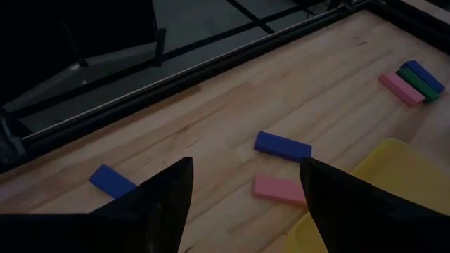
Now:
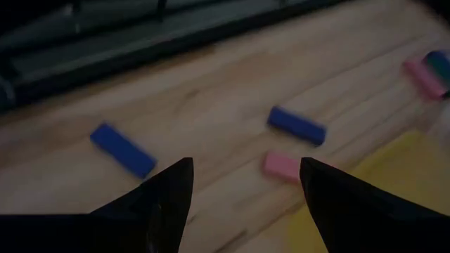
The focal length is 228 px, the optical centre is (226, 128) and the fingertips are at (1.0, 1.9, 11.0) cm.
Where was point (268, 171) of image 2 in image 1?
[258, 195]
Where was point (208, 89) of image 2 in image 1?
[197, 124]
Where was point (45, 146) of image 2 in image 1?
[49, 193]
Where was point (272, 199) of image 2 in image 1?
[265, 222]
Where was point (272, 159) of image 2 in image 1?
[261, 182]
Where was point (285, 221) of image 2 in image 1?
[279, 242]
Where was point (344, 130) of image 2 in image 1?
[329, 146]
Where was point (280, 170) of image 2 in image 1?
[270, 192]
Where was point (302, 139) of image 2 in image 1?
[288, 160]
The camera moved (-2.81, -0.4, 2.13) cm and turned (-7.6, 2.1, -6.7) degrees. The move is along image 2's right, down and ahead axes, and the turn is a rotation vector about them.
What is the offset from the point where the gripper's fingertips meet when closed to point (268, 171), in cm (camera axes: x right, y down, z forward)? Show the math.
Same point in image 1: (258, 195)
Lens distortion: small
With the camera's turn undone = (258, 195) rotated by (7.6, -2.1, 6.7) degrees = (243, 166)
Parallax in x = 243 - 268 = -25 px
Pixels from centre = 243 - 226 = 17 px
Depth = (focal length × move right - pixels from centre × move ahead) / parallax = (228 × (-2.81) - 17 × 2.13) / (-25) = (-640.68 - 36.21) / (-25) = -676.89 / (-25) = 27.1 cm
Right of the camera = (x - centre x) × depth / focal length = (268 - 226) × 27.1 / 228 = 5.0 cm
Down from the camera = (y - centre y) × depth / focal length = (171 - 128) × 27.1 / 228 = 5.1 cm
Offset = (right, down, depth) - fingertips = (5.0, 5.1, 27.1) - (1.0, 1.9, 11.0) = (4.0, 3.2, 16.1) cm
Between the fingers? no
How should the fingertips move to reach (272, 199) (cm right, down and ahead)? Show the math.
Same point in image 1: (265, 222)
Lens distortion: small
With the camera's turn undone = (265, 222) rotated by (7.6, -2.1, 6.7) degrees = (246, 191)
Parallax in x = 246 - 272 = -26 px
Pixels from centre = 246 - 226 = 20 px
Depth = (focal length × move right - pixels from centre × move ahead) / parallax = (228 × (-2.81) - 20 × 2.13) / (-26) = (-640.68 - 42.6) / (-26) = -683.28 / (-26) = 26.3 cm
Right of the camera = (x - centre x) × depth / focal length = (272 - 226) × 26.3 / 228 = 5.3 cm
Down from the camera = (y - centre y) × depth / focal length = (199 - 128) × 26.3 / 228 = 8.2 cm
Offset = (right, down, depth) - fingertips = (5.3, 8.2, 26.3) - (1.0, 1.9, 11.0) = (4.3, 6.3, 15.3) cm
Between the fingers? no
